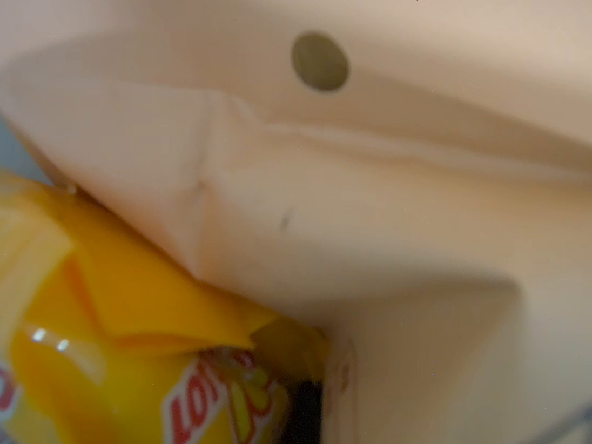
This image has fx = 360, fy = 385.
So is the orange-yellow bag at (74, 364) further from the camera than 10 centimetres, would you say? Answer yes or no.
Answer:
no
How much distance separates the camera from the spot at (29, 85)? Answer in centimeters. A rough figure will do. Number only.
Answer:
7
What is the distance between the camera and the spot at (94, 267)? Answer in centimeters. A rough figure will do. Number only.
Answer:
7
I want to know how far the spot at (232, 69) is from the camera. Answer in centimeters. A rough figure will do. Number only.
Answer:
6
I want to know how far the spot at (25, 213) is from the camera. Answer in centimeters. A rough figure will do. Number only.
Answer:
7
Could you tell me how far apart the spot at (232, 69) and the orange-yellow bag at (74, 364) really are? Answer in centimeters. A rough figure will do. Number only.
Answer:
5
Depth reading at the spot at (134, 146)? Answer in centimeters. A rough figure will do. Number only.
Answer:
7
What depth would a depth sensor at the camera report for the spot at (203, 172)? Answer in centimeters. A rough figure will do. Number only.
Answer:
6
